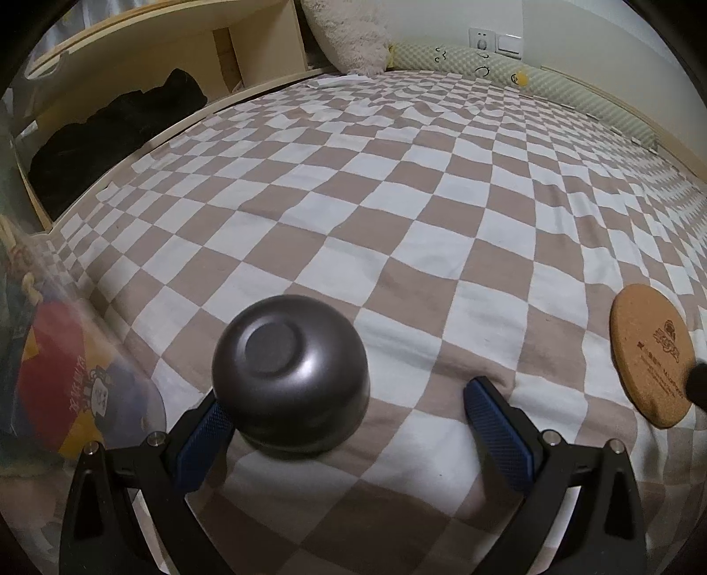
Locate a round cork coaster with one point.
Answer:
(650, 358)

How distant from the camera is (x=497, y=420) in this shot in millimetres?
74

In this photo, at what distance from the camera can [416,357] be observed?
10.7 cm

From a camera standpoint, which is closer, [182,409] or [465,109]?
[182,409]

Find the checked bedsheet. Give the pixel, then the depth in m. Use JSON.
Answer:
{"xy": [397, 220], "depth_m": 0.158}

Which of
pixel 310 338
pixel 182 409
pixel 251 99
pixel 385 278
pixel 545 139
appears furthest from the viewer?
pixel 251 99

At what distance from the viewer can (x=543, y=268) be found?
0.12 meters

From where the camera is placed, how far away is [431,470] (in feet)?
0.26

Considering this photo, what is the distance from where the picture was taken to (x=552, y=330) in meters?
0.10

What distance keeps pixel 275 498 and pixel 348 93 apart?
52.6 cm

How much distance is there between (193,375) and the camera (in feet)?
0.36

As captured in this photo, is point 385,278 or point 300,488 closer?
point 300,488

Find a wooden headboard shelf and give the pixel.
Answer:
[131,85]

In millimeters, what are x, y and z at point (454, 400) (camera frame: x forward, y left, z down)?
(94, -40, 37)

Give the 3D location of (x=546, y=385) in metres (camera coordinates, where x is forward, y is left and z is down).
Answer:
(0.089, -0.083, 0.034)

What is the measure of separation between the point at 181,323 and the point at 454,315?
13.9 centimetres

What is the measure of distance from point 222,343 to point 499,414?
0.09 metres

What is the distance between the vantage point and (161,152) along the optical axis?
0.29m

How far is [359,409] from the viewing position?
8.6 cm

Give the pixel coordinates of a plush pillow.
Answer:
(345,35)

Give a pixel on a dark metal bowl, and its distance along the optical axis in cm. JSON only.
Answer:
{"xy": [290, 371], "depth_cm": 7.3}

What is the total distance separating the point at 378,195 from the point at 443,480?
16.8 cm

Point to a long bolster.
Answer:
(530, 79)
